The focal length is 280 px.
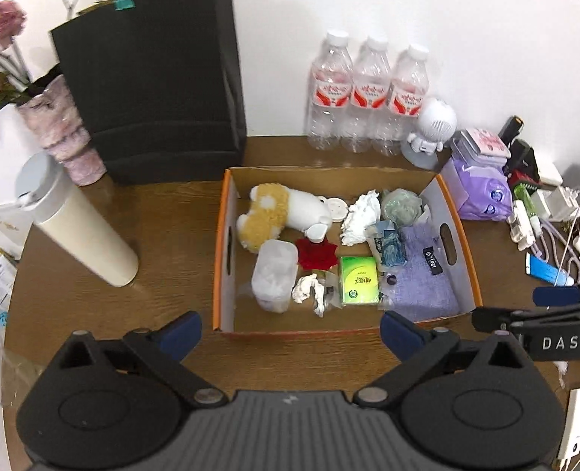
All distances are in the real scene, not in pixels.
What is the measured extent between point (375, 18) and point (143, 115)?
371 mm

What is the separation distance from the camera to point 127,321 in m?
0.340

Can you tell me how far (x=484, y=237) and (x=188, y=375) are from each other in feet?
1.725

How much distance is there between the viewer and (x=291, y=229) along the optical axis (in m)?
0.411

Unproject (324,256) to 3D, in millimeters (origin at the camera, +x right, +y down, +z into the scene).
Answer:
(45, 28, 368)

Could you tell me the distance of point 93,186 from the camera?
0.457 m

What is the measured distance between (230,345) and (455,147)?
55.9 centimetres

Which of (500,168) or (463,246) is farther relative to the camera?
(500,168)

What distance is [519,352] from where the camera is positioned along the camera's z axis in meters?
0.063

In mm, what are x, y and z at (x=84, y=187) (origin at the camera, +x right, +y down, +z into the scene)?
(-417, -101, 456)

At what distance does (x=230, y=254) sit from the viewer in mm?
359

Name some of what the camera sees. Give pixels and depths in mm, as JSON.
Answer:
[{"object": "purple cloth pouch", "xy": [421, 278], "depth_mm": 346}, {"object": "orange-rimmed cardboard box", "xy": [221, 248], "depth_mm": 324}, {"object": "plush toy", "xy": [278, 214], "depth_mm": 374}, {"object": "cream flask", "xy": [78, 230], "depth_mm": 244}, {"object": "green tissue pack", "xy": [359, 280], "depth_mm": 356}, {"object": "black case", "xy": [150, 83], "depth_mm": 296}]

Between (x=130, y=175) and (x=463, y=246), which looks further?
(x=130, y=175)

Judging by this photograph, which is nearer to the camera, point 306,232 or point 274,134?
point 306,232

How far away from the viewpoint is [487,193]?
1.299 feet

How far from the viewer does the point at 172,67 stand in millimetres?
281

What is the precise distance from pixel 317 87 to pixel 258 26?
13.5cm

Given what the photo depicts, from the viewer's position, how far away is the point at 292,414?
2.03 inches
